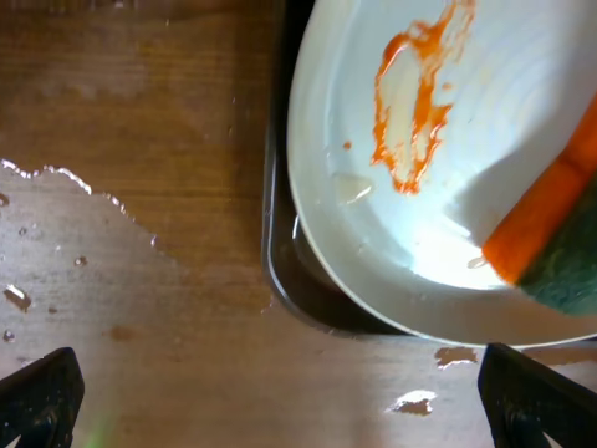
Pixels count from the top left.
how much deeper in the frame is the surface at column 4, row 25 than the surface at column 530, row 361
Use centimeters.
4.0cm
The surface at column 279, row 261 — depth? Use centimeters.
16.6cm
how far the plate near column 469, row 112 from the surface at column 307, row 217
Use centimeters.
6.6cm
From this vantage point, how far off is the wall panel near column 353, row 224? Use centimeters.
wall panel not visible
